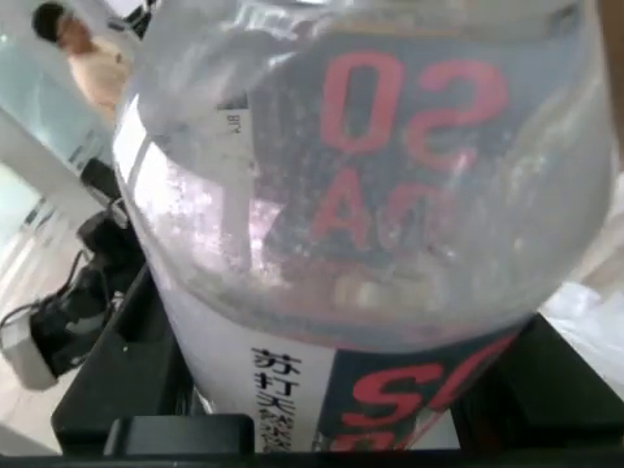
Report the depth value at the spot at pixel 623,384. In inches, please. 17.1 in
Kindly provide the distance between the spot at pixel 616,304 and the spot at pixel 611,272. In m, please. 0.045 m
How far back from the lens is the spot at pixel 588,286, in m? 0.562 m
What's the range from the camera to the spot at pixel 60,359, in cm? 62.3 cm
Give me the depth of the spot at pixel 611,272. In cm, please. 56.4 cm
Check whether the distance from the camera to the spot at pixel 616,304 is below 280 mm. Nope
